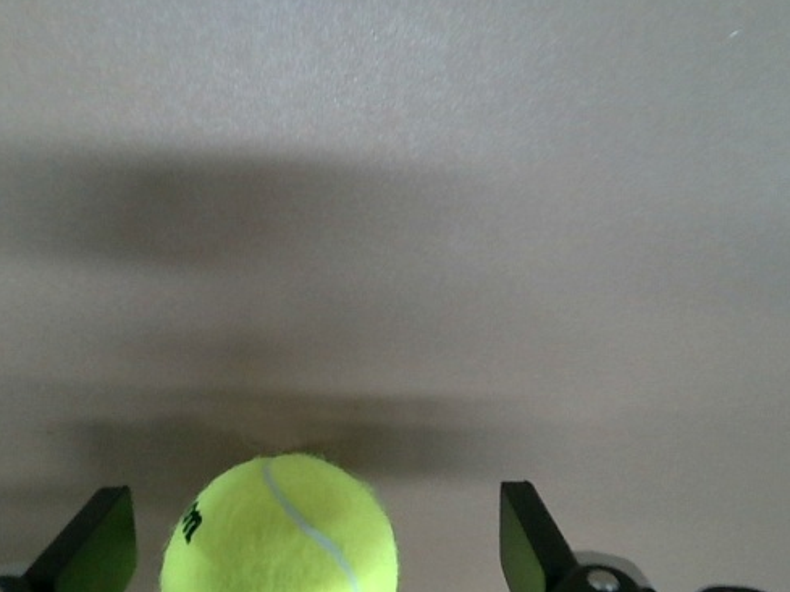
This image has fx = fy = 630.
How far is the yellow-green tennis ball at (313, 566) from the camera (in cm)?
16.2
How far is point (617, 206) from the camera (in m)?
0.19
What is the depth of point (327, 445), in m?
0.20
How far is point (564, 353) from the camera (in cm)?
20.2
